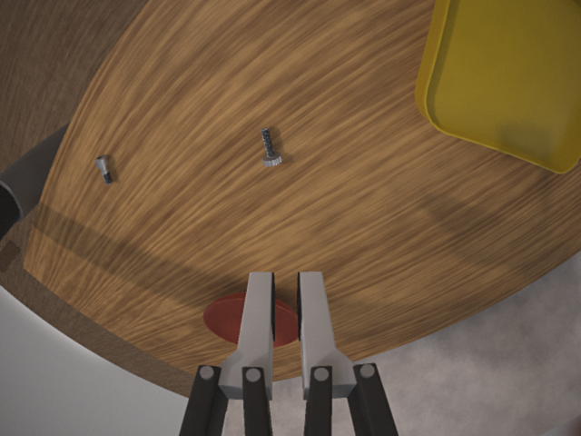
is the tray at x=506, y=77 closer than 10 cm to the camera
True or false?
false
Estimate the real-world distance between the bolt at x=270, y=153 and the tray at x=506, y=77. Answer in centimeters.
It's about 25 cm.
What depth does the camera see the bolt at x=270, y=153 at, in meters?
Somewhere near 0.25 m.
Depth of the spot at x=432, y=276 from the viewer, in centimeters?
Roughly 38 cm.
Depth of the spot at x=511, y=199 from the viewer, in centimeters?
Maybe 29 cm.
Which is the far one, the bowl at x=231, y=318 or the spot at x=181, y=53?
I'd go with the bowl at x=231, y=318.
